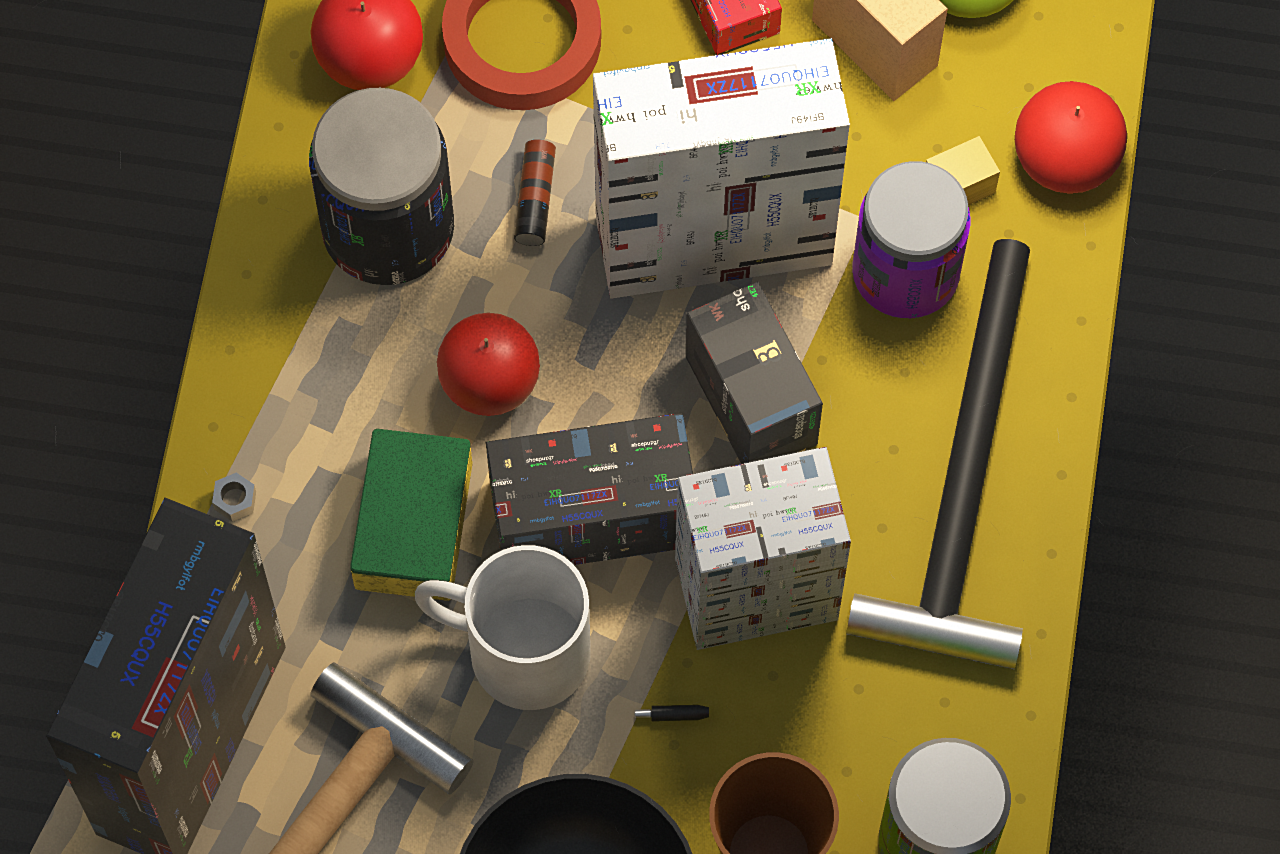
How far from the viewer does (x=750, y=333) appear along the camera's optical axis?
2.400 meters

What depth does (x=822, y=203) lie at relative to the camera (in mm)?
2404

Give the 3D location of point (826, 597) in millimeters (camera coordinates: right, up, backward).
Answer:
(118, -108, -2359)

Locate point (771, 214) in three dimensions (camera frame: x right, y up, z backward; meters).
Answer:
(0.085, 0.137, -2.407)

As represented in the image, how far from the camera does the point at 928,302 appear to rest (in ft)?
8.076

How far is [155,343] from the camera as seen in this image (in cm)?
340.4

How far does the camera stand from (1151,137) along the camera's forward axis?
11.426 ft

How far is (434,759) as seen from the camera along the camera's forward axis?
7.699 ft

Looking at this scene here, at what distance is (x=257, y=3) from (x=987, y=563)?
1.348 m

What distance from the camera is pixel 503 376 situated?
2.410 meters

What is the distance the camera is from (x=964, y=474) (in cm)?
241.9

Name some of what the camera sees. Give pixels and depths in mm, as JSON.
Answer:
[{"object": "nut", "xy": [228, 486], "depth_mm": 2434}]

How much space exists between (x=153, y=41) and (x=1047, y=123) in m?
1.288

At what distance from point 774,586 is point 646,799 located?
154mm

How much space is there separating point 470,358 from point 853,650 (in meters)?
0.311

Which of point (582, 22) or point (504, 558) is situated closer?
point (504, 558)
